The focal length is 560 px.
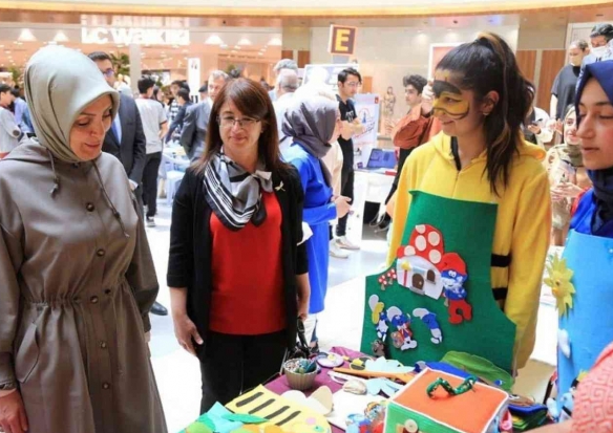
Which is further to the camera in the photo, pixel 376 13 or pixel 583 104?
pixel 376 13

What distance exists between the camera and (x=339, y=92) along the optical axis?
20.5ft

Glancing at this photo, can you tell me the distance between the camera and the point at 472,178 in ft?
5.52

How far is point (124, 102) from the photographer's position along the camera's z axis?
14.1 ft

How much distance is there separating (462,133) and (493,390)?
74cm

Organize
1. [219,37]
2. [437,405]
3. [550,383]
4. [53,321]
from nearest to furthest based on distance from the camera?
[437,405] → [53,321] → [550,383] → [219,37]

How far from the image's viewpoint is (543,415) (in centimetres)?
142

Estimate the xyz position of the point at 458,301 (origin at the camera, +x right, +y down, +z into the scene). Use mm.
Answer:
(446, 251, 1681)

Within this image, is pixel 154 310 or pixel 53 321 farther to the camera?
pixel 154 310

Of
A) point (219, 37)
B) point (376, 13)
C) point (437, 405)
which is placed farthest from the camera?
point (219, 37)

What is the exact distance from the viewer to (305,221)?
311cm

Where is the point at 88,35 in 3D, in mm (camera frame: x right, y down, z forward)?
(-5568, -4636, 14335)

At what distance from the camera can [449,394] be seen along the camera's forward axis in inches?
51.6

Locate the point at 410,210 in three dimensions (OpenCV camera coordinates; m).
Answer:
(0.33, -0.02, 1.79)

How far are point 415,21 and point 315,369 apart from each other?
12.3 meters

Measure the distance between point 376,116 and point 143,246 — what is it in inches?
234

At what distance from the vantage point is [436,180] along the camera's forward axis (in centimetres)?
175

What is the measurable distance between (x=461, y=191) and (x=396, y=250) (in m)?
0.32

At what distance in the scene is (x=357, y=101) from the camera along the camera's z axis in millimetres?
7187

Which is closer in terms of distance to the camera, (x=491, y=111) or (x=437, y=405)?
(x=437, y=405)

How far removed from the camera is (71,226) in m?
1.53

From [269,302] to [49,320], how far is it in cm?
76

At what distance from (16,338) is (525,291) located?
1.44m
